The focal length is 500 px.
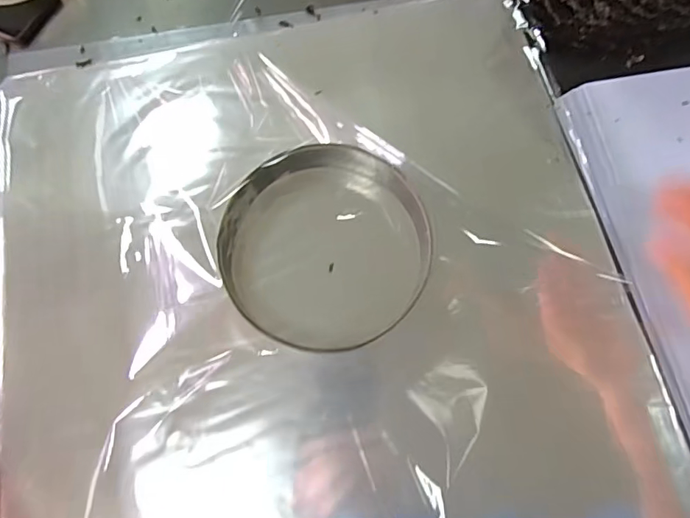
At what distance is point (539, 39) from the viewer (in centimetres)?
50.6

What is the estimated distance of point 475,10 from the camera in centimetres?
53.2

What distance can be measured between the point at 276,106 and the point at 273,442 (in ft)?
1.051

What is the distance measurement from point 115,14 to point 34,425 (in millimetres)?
445

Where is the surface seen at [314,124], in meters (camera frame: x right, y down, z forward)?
(-0.032, -0.139, 0.504)

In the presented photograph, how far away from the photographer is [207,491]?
0.433 m

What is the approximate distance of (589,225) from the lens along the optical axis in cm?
49.1

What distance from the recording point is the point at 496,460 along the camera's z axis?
0.449 m

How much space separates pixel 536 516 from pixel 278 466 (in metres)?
0.213

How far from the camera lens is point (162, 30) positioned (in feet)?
1.772

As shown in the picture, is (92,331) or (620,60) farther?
(620,60)

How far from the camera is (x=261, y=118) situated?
50.3 cm

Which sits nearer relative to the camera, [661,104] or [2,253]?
[2,253]

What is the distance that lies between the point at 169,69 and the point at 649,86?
0.505 m

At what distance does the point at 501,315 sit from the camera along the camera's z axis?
479 mm

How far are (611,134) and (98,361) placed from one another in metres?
0.541

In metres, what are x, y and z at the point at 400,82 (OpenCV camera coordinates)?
(0.057, -0.185, 0.513)

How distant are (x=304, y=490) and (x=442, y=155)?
328 mm

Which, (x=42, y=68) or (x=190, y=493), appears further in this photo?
(x=42, y=68)

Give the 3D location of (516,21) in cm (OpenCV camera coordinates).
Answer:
(17.9, -24.9, 51.2)

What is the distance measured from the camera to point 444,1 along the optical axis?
540 mm
